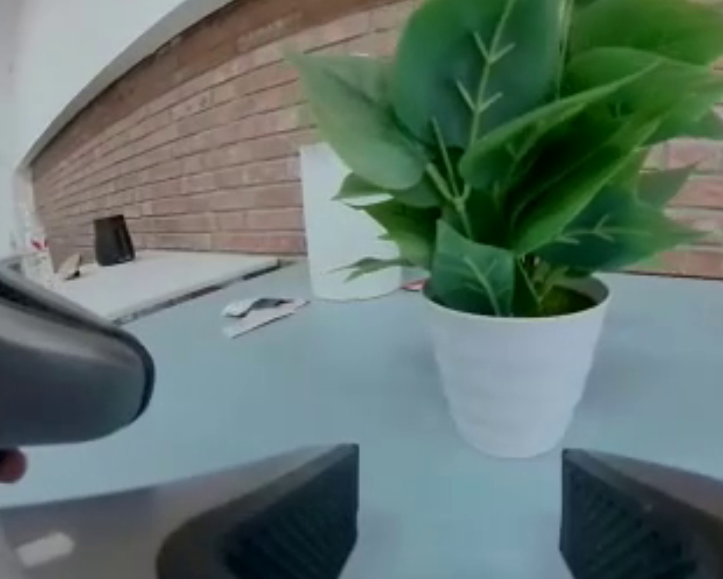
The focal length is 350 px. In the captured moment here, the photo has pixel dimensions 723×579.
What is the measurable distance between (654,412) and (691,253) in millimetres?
418

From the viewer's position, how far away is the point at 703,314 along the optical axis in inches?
11.16

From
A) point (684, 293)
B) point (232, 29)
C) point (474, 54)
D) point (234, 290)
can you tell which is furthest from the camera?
point (232, 29)

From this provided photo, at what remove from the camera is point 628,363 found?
0.772 feet

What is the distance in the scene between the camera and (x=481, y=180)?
129mm

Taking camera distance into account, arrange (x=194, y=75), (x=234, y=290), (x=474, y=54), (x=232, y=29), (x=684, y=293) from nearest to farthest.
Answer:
(x=474, y=54) < (x=684, y=293) < (x=234, y=290) < (x=232, y=29) < (x=194, y=75)

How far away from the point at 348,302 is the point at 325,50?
0.560 metres

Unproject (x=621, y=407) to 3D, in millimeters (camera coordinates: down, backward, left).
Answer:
(83, -189, -171)

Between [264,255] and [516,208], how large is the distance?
0.863 metres

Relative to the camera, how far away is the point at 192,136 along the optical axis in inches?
39.16

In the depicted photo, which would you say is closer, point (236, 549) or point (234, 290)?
point (236, 549)

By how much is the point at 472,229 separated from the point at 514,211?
2.0 cm

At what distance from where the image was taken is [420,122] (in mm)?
127

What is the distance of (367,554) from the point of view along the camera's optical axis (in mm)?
140

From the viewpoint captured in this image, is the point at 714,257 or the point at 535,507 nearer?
the point at 535,507

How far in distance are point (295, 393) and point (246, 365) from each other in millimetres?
80

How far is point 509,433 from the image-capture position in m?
0.168

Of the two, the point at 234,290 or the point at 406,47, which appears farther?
the point at 234,290

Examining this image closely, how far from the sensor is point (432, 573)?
0.407 ft

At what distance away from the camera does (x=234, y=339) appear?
40.2 centimetres

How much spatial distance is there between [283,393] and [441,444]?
138mm

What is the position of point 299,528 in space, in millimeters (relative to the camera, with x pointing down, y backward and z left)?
(55, -75, 17)

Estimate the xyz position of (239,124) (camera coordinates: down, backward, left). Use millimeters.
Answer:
(-412, -872, 326)
